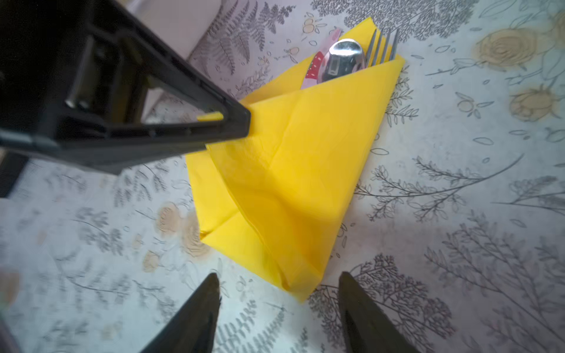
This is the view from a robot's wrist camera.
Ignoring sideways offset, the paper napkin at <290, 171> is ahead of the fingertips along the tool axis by 1.8 inches.
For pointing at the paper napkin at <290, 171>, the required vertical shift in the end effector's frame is up.
